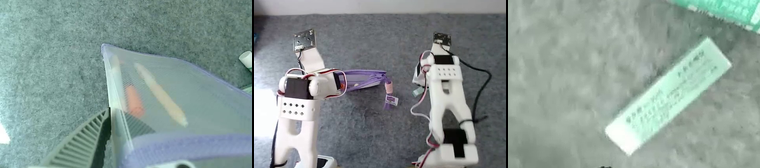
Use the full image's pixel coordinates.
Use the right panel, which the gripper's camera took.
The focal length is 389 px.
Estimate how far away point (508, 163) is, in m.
0.193
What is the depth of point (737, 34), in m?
0.173
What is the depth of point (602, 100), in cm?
18.3
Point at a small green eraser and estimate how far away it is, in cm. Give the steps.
Location: (667, 97)
Edge pixels: (615, 143), (720, 50)
Size in the image = √((720 − 615)² + (143 − 50)²) = 140 px
True size ≈ 6.1 cm
Depth = focal length × true size / size in the image = 389 × 6.1 / 140 = 16.9 cm
